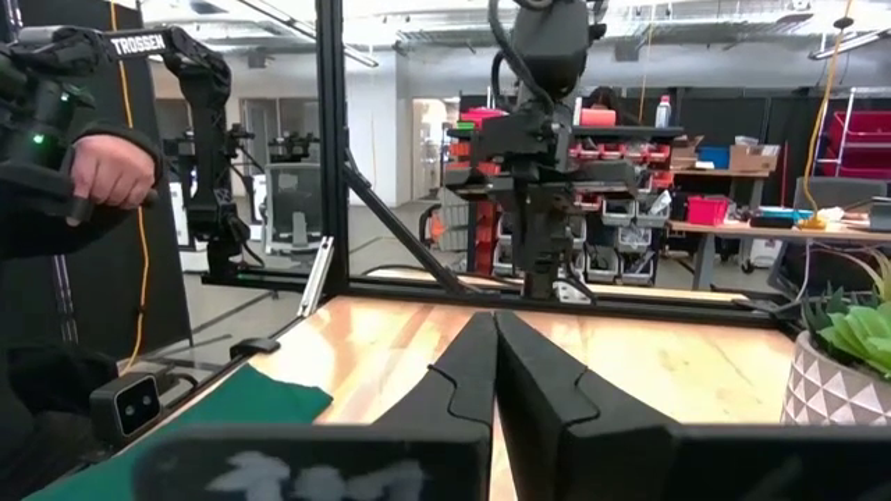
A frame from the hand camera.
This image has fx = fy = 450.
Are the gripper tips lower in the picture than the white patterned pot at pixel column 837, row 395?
No.

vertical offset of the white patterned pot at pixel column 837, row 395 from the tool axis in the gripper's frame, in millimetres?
Go 137 millimetres down.

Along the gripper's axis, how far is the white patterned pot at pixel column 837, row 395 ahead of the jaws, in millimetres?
Estimated 149 millimetres.

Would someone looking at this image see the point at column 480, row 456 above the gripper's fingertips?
No.

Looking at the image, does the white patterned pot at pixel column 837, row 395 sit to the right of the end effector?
Yes.

